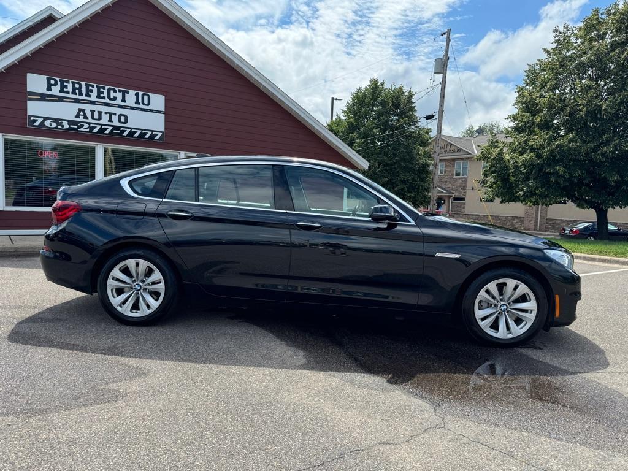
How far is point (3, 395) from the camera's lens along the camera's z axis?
9.17 ft

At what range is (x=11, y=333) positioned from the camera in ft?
12.9

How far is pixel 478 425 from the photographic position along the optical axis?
8.79 ft

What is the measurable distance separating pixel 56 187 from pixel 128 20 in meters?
4.60

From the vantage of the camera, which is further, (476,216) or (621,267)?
(476,216)

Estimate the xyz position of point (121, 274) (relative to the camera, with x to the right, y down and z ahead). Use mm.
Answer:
(-1840, 371, 4184)

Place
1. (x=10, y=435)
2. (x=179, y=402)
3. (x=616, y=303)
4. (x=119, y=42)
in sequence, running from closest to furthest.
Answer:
(x=10, y=435), (x=179, y=402), (x=616, y=303), (x=119, y=42)

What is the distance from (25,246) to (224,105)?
6219 millimetres

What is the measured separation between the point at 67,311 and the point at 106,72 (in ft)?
27.1

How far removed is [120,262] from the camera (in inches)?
165

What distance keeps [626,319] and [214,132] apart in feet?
33.9

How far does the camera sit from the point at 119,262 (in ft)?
13.7

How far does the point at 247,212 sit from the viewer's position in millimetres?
4180

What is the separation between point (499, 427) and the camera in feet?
8.73

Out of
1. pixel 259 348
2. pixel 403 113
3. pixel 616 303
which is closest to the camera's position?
pixel 259 348

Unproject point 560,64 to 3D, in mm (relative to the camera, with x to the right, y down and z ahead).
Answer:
(11811, -8173, 20984)

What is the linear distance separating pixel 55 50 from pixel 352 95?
30.5m

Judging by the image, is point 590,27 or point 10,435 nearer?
point 10,435

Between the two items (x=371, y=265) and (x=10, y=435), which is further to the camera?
(x=371, y=265)

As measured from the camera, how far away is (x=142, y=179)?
439 cm

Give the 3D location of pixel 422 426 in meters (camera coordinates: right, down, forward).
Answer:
(0.65, 1.15, 2.64)

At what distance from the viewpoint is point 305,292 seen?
4.07 metres

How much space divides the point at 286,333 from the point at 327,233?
108 centimetres
